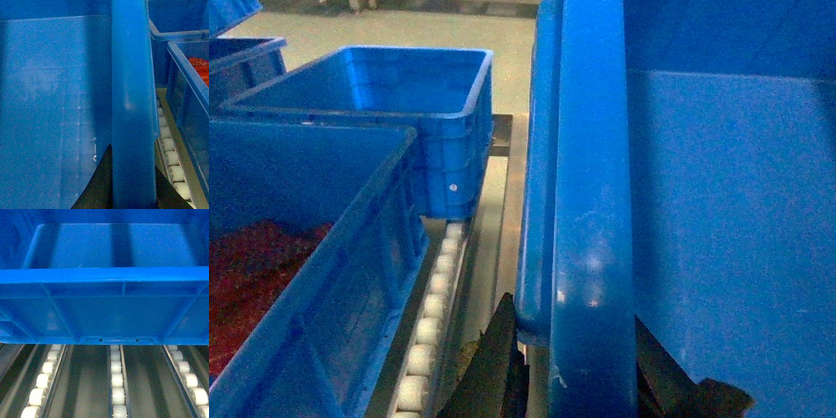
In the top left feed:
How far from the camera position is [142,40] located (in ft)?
0.263

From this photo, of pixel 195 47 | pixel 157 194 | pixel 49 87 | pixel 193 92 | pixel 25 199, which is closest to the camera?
pixel 157 194

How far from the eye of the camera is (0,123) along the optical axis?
0.238 meters

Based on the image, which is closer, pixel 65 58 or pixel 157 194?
pixel 157 194

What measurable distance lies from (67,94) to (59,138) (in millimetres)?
60

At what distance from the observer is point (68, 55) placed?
264mm

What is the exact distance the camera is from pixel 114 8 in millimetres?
88

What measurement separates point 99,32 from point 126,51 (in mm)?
210

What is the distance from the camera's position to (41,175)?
213mm

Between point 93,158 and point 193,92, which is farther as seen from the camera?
point 193,92

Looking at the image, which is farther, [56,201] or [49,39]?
[49,39]

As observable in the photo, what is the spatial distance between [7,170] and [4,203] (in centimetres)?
3.6

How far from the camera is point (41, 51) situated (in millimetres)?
269

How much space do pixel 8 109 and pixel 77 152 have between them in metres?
0.113

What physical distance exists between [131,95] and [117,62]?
1.7 centimetres

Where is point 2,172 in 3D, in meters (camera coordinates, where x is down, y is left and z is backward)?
(0.083, 0.124, -0.218)

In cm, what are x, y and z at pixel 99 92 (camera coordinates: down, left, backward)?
(-1.6, 0.7, -25.0)

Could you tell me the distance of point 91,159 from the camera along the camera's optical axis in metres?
0.222

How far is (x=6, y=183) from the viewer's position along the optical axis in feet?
0.699

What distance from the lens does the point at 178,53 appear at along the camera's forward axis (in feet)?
1.264

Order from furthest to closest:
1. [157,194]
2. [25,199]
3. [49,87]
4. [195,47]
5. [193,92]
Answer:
[195,47] → [193,92] → [49,87] → [25,199] → [157,194]

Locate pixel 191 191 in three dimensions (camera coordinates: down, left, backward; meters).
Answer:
(0.167, -0.167, -0.338)

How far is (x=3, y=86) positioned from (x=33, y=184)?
143 mm
